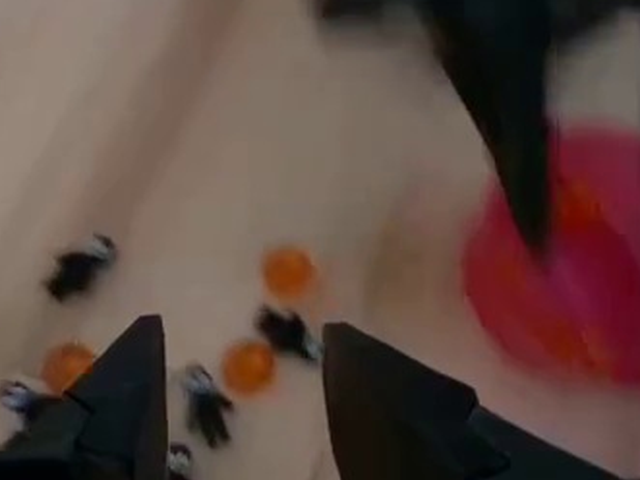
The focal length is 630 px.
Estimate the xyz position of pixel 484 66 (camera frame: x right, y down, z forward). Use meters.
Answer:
(0.047, -0.050, 0.193)

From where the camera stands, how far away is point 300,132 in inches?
12.71

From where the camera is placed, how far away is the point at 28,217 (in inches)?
10.80

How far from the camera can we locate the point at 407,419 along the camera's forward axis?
2.85 inches

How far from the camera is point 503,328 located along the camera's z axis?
0.307 metres

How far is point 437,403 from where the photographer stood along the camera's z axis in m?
0.076

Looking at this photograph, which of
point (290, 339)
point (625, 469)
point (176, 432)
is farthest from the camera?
point (625, 469)

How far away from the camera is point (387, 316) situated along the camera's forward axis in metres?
0.299

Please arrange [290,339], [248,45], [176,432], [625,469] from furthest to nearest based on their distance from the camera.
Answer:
[248,45] → [625,469] → [290,339] → [176,432]

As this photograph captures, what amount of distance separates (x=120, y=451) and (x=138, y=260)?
0.226 m

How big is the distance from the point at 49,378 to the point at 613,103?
32.7 cm

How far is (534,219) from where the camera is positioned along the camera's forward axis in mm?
215

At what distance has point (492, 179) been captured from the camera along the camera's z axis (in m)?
0.338

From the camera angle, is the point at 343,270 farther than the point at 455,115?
No

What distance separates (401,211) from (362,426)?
0.238 metres

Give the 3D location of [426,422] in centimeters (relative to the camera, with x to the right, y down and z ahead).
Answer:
(1.1, 2.0, 7.1)

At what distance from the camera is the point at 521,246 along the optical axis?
325 mm

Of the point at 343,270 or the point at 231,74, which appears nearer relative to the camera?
the point at 343,270

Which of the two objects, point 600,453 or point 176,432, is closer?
point 176,432

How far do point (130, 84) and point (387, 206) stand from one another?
0.472 ft

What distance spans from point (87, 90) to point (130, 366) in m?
0.254

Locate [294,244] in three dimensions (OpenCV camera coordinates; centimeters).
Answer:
(-1.3, 0.2, 30.1)

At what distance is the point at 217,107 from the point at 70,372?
14.9 centimetres
